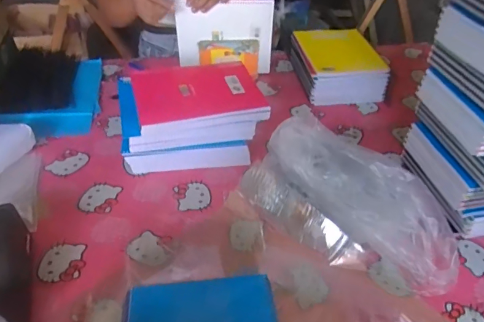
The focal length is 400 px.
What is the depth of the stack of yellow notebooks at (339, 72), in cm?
111.5
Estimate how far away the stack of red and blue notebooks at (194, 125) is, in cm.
85.4
